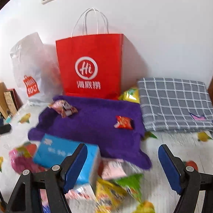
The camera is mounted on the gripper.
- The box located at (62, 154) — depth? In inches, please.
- It's 8.7 in away.
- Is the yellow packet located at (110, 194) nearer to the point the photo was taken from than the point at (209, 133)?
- Yep.
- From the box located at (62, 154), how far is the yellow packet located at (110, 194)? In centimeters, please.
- Straight line: 13.1 cm.
